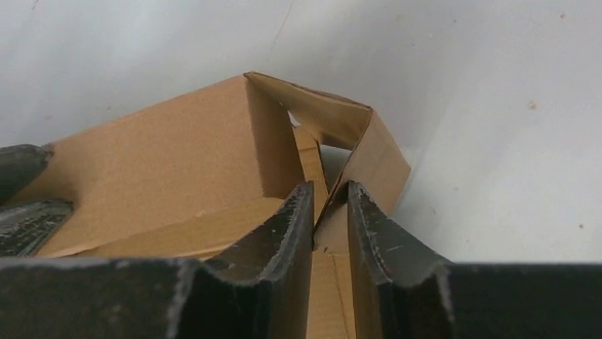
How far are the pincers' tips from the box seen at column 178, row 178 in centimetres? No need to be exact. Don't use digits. six centimetres
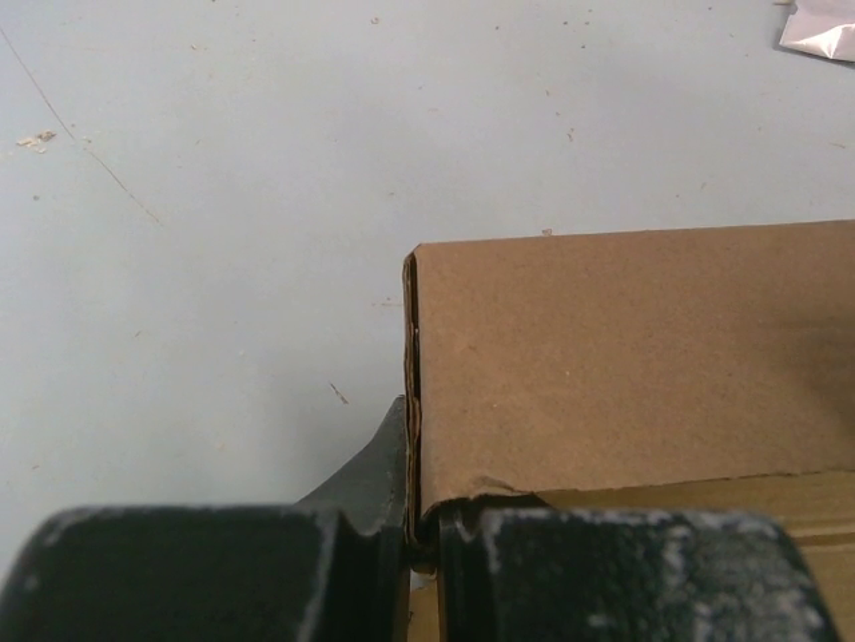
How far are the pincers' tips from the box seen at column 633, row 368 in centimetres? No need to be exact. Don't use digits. seven centimetres
